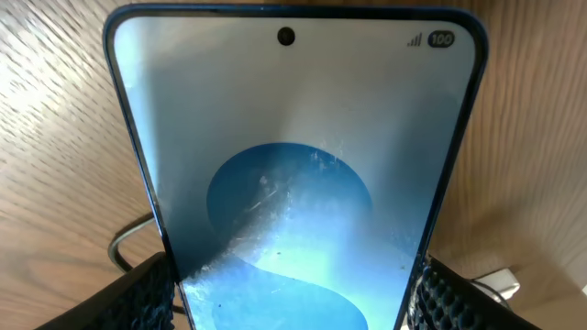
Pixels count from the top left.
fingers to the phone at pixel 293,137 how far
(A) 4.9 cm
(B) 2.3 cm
A
